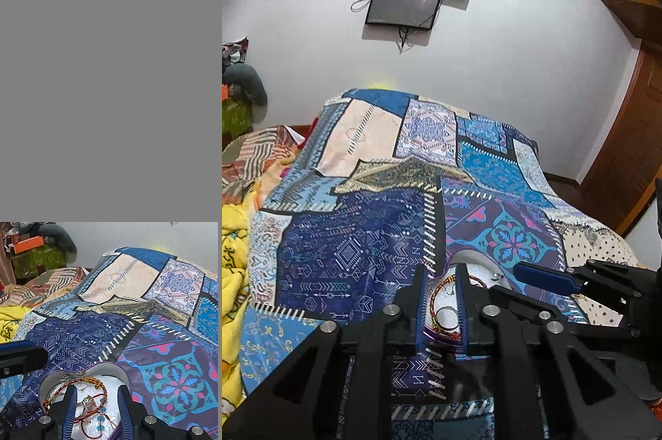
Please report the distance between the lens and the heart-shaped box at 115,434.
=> 12.1cm.
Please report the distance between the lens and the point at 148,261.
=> 58.8cm.
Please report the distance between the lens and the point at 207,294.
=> 48.1cm.
